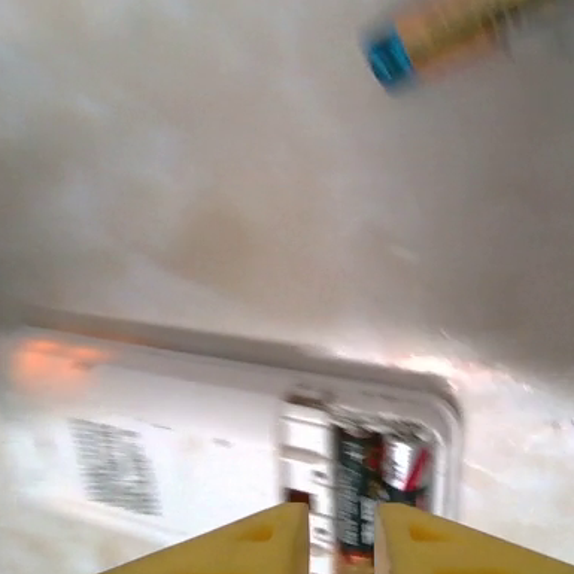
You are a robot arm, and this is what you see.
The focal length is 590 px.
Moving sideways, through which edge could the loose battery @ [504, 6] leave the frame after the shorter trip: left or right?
Right
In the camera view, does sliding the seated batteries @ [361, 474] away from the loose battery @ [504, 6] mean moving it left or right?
Left
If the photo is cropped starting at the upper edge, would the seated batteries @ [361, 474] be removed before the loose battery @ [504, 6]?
No
